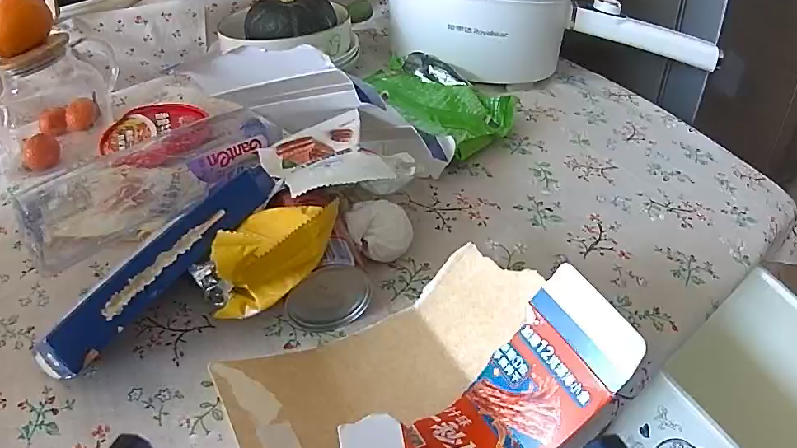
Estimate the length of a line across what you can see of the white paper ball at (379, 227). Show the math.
Real size ≈ 4.4 cm
Endpoints: (362, 201), (399, 257)
Apparent size = √((399 − 362)² + (257 − 201)²) = 67 px
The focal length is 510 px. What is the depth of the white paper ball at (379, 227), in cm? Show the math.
Distance = focal length × real size ÷ apparent size = 510 × 4.4 ÷ 67 = 33.5 cm
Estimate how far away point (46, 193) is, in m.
0.300
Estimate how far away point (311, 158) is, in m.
0.343
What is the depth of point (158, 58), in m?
0.589
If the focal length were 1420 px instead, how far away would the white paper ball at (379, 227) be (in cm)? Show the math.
Distance = focal length × real size ÷ apparent size = 1420 × 4.4 ÷ 67 = 93.3 cm
